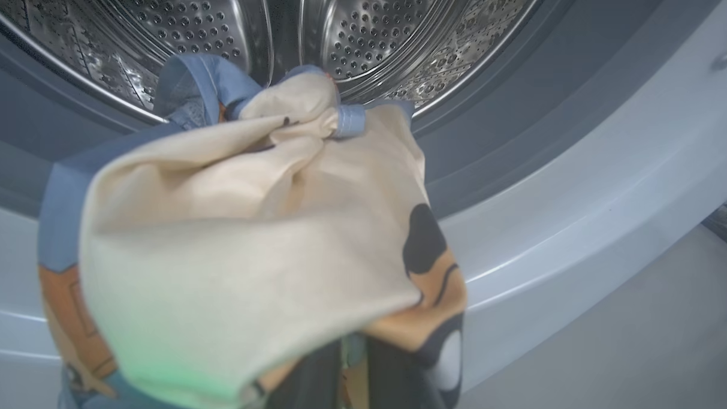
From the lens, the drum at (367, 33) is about 401 mm away.
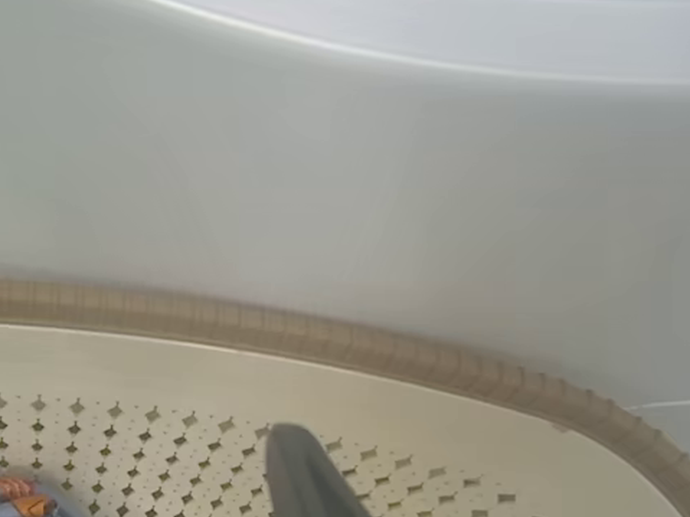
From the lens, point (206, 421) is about 226 mm away.
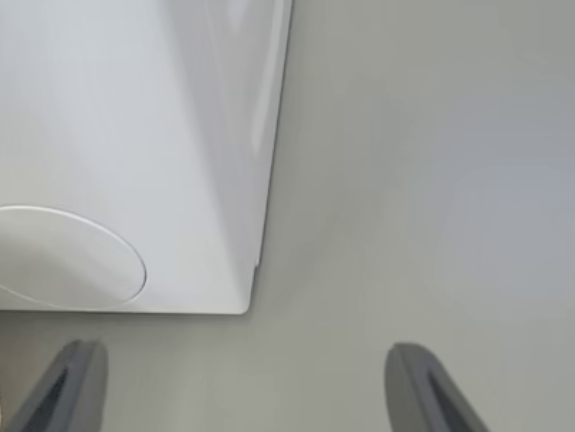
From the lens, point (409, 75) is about 569 mm away.
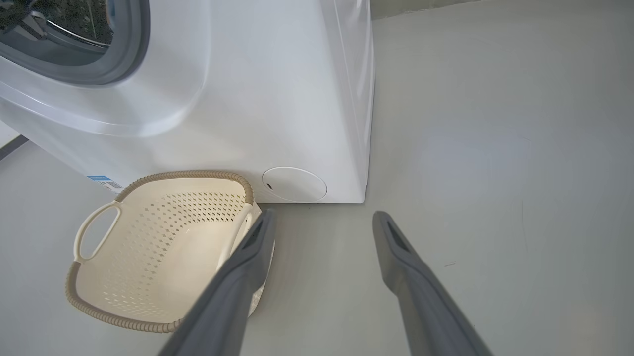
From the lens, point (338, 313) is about 343 mm away.
